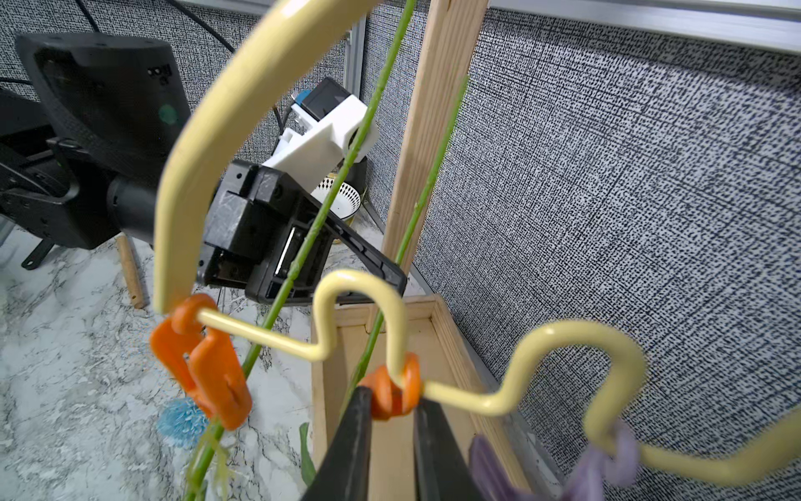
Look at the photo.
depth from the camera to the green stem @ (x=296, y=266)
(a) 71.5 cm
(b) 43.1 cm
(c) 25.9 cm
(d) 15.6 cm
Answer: (d) 15.6 cm
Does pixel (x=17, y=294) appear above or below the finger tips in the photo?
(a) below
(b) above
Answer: (b) above
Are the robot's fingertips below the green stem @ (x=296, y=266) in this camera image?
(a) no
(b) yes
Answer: (b) yes
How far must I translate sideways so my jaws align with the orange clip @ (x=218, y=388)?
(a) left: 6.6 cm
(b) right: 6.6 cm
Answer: (a) left: 6.6 cm
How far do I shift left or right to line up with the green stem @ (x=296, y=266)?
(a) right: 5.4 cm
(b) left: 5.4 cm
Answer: (b) left: 5.4 cm
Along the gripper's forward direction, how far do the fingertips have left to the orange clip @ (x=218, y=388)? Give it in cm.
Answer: 0.9 cm.
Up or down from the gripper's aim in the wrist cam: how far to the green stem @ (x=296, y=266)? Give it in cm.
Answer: Up: 0.8 cm.
